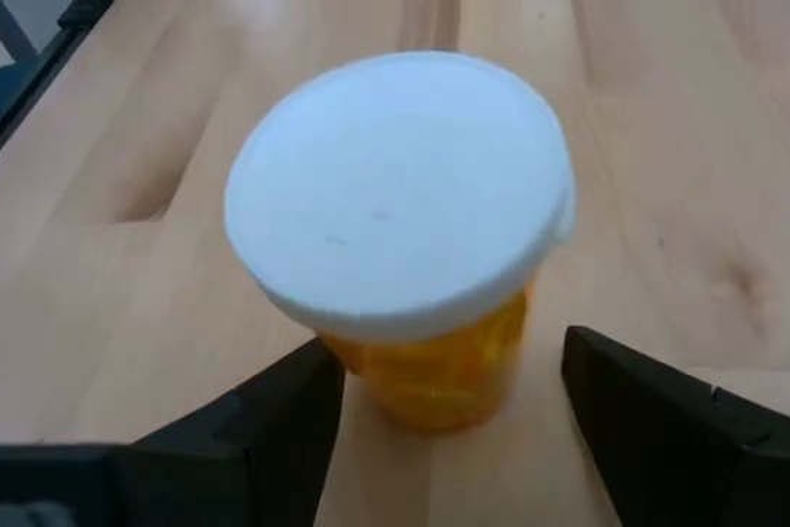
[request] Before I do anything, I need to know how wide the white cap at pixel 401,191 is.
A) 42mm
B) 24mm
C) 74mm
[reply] A)
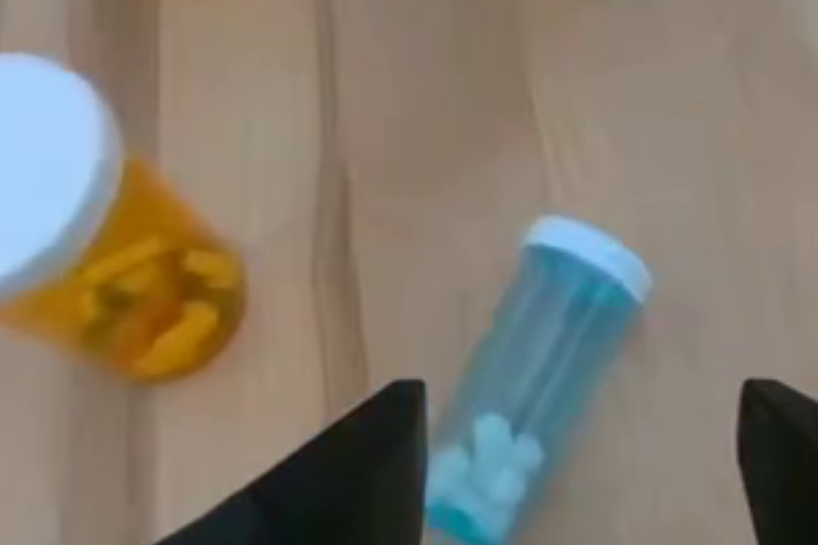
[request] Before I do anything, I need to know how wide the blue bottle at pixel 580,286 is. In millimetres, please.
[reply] 23mm.
